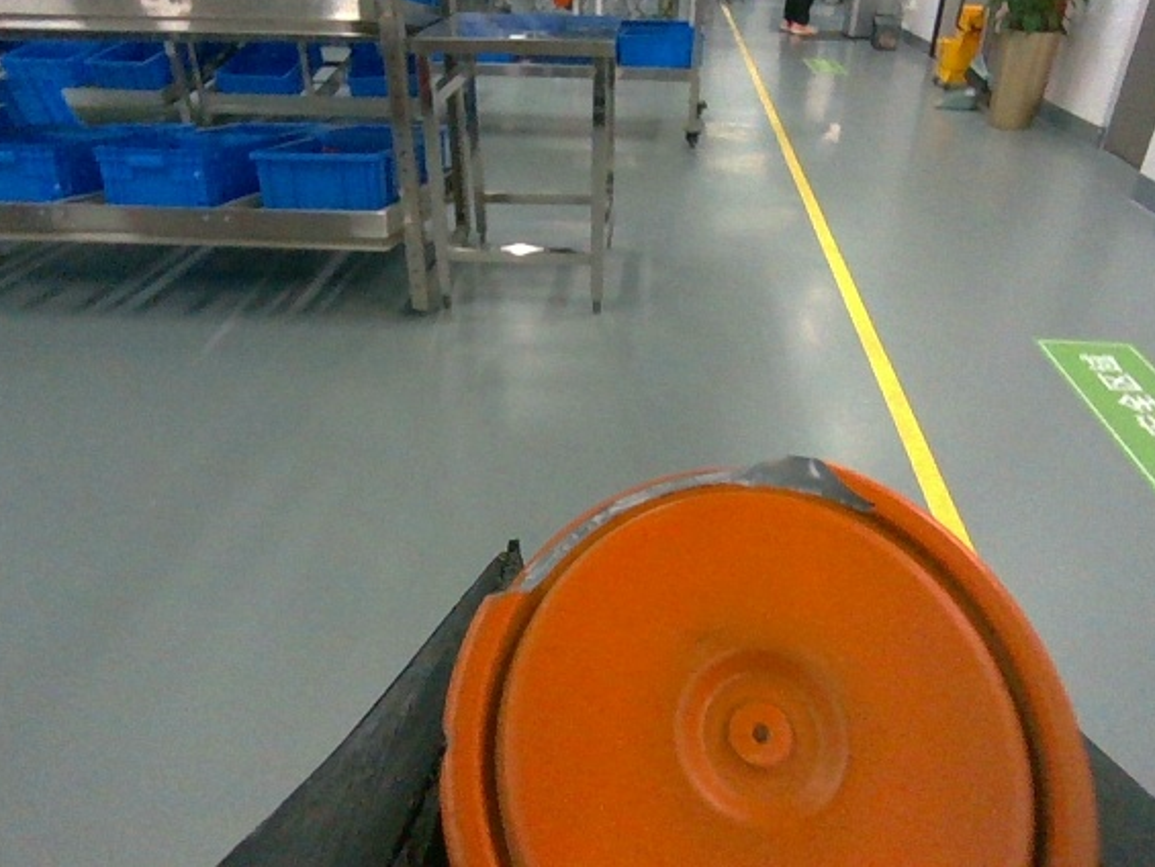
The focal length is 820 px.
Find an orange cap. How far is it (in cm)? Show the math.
Location: (769, 692)
Edge pixels: (454, 661), (1051, 661)
Span in pixels = 1051 - 454 = 597 px
Physical span ≈ 5.1 cm
Distance = focal length × physical span / span in pixels = 820 × 5.1 / 597 = 7.0 cm
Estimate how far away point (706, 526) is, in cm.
6.8
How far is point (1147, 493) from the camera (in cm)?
175.1
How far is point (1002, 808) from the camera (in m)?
0.07
